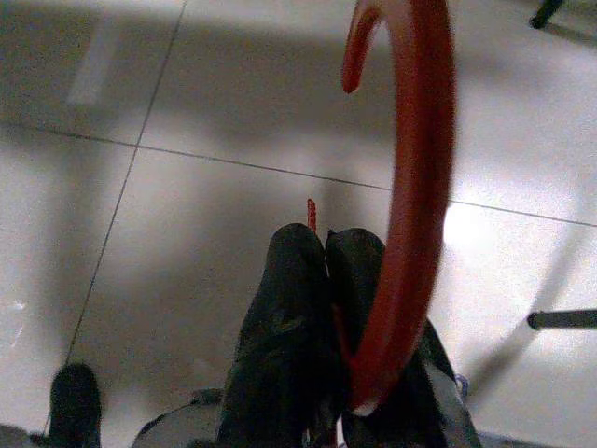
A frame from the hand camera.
Prompt: What's the distance from my viewpoint to point (546,257)?
A: 637 mm B: 1198 mm
Response: A: 637 mm

Prompt: Is point (103,373) nearer to the camera than point (154,145), or the other way round?
A: point (103,373) B: point (154,145)
Response: A: point (103,373)

Prompt: How far away from the viewer does point (463,385) sit?
A: 892 mm B: 595 mm
Response: B: 595 mm

Prompt: Distance of point (128,426) from the lens?
A: 279 mm B: 583 mm C: 1219 mm D: 2547 mm
Response: B: 583 mm

